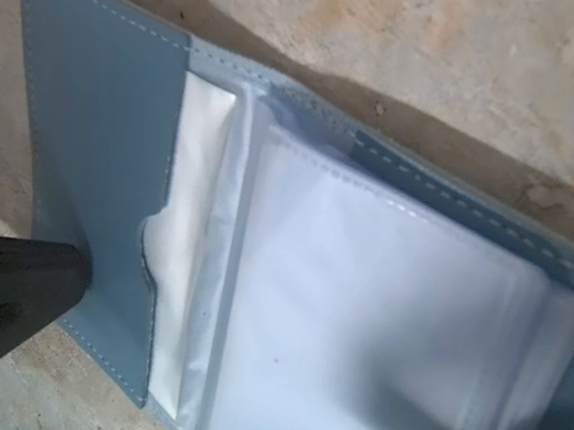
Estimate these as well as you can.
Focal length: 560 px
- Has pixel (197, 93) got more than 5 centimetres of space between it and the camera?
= yes
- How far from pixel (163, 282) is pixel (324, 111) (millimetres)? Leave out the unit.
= 65
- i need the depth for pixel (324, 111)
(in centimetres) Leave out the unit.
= 10.4
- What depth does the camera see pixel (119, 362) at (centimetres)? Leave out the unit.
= 17.5
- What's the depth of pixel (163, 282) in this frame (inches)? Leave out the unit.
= 5.8
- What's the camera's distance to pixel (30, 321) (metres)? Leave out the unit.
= 0.168
